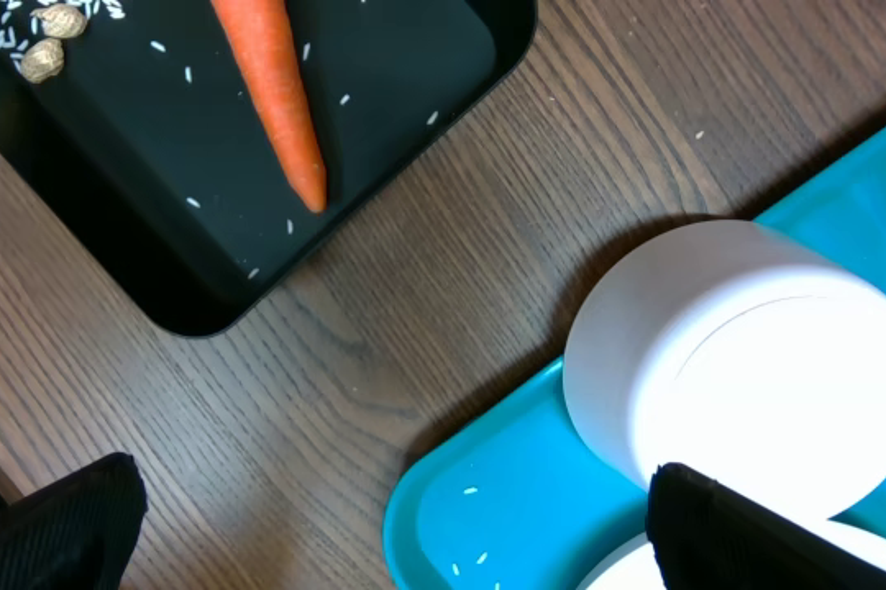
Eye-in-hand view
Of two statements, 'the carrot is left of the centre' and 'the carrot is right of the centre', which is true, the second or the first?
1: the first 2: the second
1
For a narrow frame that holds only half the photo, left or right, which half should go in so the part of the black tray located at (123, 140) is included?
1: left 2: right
1
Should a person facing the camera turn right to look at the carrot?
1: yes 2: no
1
